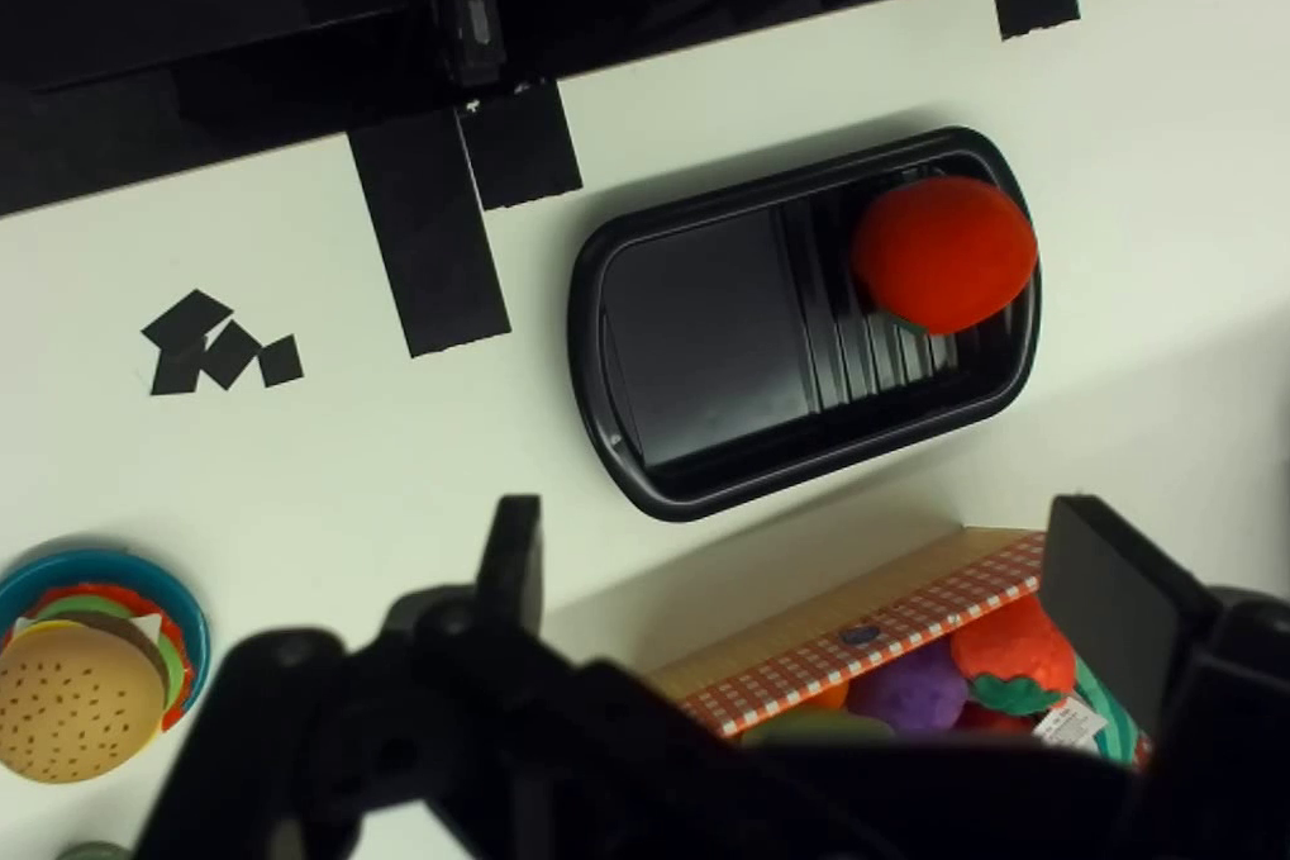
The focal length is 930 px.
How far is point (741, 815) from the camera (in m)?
0.075
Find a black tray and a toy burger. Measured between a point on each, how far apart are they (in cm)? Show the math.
Black tray: at (708, 340), depth: about 48.1 cm
Toy burger: at (70, 703), depth: about 37.6 cm
Offset across the image: about 31.0 cm
Depth offset = 48.1 - 37.6 = 10.5 cm
Total distance = sqrt(offset across the image^2 + depth offset^2) = sqrt(31.0^2 + 10.5^2) = 32.7 cm
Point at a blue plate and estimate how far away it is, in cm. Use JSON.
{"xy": [1, 600], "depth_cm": 41.9}
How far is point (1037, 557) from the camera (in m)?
0.466
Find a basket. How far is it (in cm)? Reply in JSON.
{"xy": [927, 611], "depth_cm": 45.5}
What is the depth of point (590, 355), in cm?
44.1
